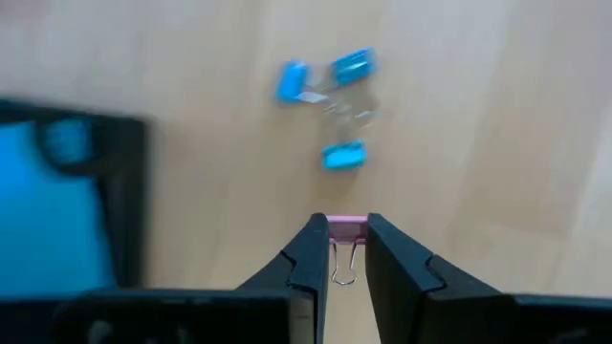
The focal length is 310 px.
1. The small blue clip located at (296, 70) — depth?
11.8 centimetres.
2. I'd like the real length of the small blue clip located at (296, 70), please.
1.6 centimetres.
